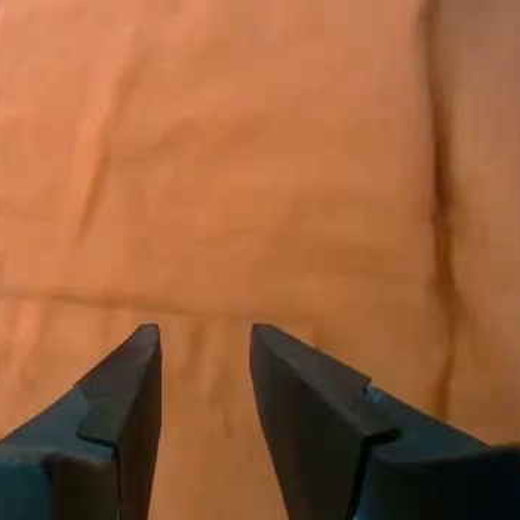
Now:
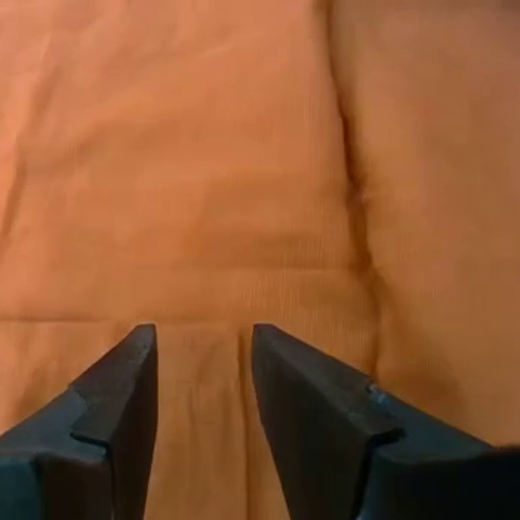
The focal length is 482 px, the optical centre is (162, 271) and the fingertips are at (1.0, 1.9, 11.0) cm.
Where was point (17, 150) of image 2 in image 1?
[100, 136]
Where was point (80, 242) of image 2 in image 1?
[161, 234]
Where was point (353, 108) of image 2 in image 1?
[448, 128]
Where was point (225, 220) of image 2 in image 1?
[308, 225]
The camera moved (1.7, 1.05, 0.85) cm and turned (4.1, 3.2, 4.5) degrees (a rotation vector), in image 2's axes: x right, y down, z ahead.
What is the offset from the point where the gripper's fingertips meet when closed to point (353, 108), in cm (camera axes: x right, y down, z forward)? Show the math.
In image 1: (448, 128)
Lens distortion: small
Without the rotation = (448, 128) rotated by (-4.1, -3.2, -4.5) degrees = (398, 149)
Disparity in x = 398 - 353 = 45 px
Pixels from centre = 398 - 162 = 236 px
Depth = (focal length * move right - pixels from centre * move ahead) / disparity = (482 * 1.7 - 236 * 0.85) / 45 = (819.4 - 200.6) / 45 = 618.8 / 45 = 13.8 cm
Right of the camera = (x - centre x) * depth / focal length = (353 - 162) * 13.8 / 482 = 5.5 cm
Down from the camera = (y - centre y) * depth / focal length = (108 - 271) * 13.8 / 482 = -4.7 cm
Offset = (right, down, depth) - fingertips = (5.5, -4.7, 13.8) - (1.0, 1.9, 11.0) = (4.5, -6.6, 2.8) cm
Between the fingers? no
